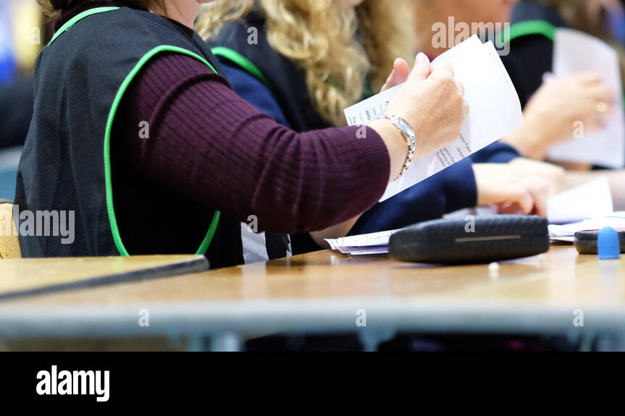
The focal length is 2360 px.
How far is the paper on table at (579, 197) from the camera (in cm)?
274.8
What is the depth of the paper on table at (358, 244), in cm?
246.7
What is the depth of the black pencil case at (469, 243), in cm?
234.0
